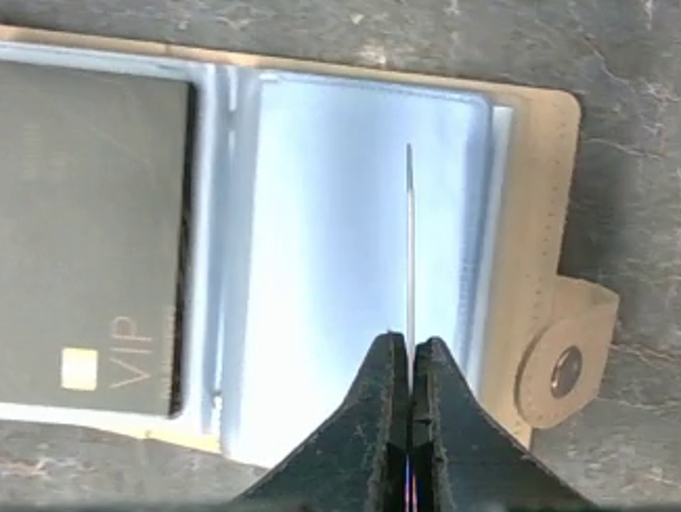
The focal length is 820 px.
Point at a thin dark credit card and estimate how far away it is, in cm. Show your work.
Position in the image: (74, 189)
Opposite edges: (62, 405), (80, 70)
Apparent size = sqrt((80 - 62)^2 + (405 - 70)^2) = 335 px
Actual size: about 8.5 cm
Depth = focal length * actual size / apparent size = 820 * 8.5 / 335 = 20.8 cm
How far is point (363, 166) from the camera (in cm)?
18.7
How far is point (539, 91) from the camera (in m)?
0.18
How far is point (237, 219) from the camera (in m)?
0.20
